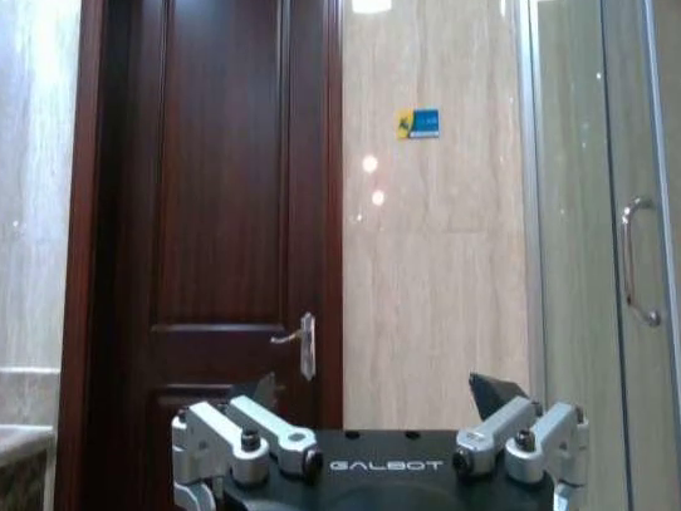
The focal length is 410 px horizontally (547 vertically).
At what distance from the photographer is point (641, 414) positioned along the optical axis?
0.665m

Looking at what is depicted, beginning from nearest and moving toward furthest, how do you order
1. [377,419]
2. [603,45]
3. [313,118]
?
[603,45] → [377,419] → [313,118]

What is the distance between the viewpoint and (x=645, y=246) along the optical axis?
0.666m

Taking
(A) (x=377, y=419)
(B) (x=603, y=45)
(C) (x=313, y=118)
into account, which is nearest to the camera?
(B) (x=603, y=45)

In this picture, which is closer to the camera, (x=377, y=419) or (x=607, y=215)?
(x=607, y=215)

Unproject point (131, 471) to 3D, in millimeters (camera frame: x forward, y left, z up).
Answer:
(1253, 629, -487)

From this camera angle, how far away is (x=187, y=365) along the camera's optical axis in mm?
1267

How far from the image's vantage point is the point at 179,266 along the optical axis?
1.297 meters

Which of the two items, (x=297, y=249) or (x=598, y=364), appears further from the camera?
(x=297, y=249)

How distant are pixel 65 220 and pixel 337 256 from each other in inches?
32.50

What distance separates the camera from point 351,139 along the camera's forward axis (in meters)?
1.178

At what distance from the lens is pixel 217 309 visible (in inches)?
50.15

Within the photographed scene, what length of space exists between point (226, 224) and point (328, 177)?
35.9 centimetres

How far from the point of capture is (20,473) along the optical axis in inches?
42.73

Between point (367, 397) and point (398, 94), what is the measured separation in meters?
0.644

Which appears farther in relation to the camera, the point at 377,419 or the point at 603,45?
the point at 377,419

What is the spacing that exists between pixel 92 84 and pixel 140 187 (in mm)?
261

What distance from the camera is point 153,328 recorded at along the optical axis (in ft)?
4.221

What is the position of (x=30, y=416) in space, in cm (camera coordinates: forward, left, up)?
(118.2, 87.4, -34.1)

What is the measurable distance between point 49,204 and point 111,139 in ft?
0.743

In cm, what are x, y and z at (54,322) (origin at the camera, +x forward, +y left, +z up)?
(122.0, 83.6, -14.6)

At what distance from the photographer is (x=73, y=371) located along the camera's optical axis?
1179mm

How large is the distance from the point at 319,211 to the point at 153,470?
76.8 centimetres
